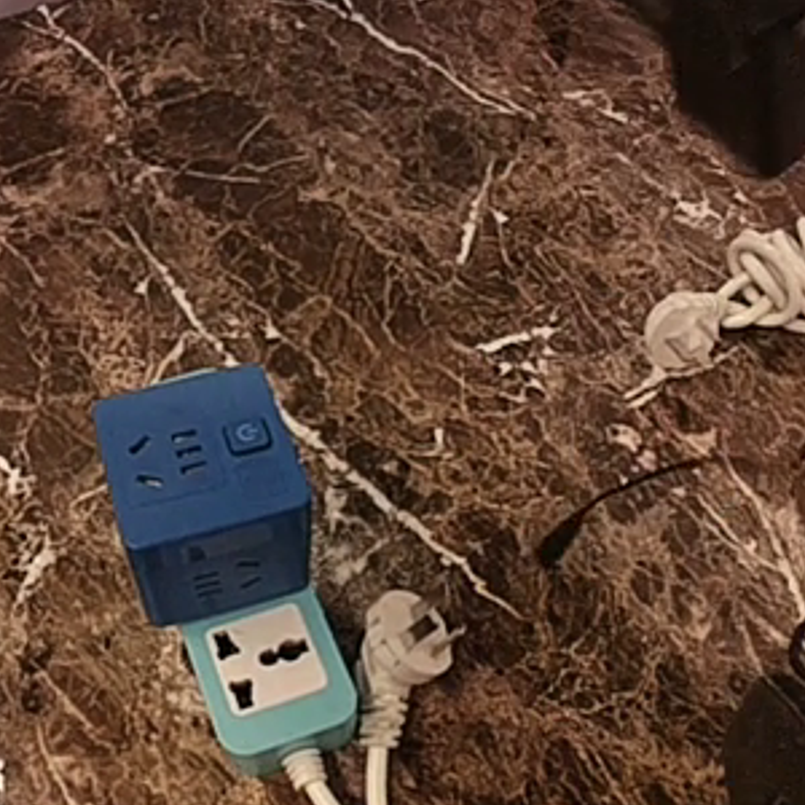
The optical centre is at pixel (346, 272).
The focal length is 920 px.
quick one: x, y, z of the blue cube-shaped plug adapter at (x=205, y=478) from the camera in centimeters? axes x right, y up, z forward.
Answer: (-4.2, -6.2, 27.2)
How many centimeters is the teal power strip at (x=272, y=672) from the camera along each axis? The axes are x right, y up, z forward; give signed x, y, z.
Answer: (-2.4, -13.3, 28.9)
